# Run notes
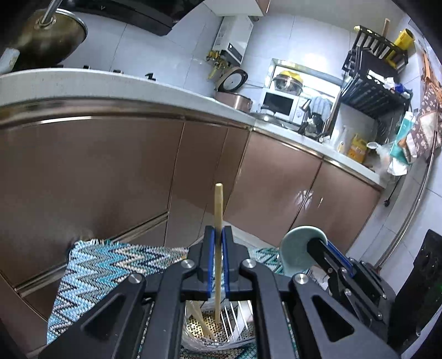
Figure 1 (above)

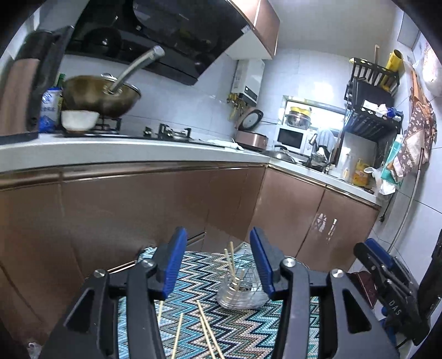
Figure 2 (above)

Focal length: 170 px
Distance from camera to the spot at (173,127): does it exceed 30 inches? Yes.
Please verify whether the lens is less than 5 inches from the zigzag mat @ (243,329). No.
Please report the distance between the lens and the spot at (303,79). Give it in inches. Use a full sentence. The z-distance from the camera to the spot at (303,79) is 54.4 inches.
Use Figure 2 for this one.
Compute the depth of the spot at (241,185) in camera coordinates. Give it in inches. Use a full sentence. Along the camera's viewing axis, the spot at (241,185) is 37.0 inches out.
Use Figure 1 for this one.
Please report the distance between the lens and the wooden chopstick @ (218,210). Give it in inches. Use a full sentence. From the lens, the wooden chopstick @ (218,210) is about 4.7 inches away.
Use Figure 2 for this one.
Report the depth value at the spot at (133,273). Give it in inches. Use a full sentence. The camera is separated from the spot at (133,273) by 2.6 inches.
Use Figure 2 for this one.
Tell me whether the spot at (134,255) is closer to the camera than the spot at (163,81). Yes.
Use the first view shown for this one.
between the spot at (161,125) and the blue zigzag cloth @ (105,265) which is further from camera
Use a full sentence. Of the spot at (161,125) and the blue zigzag cloth @ (105,265), the one farther from the camera is the spot at (161,125).
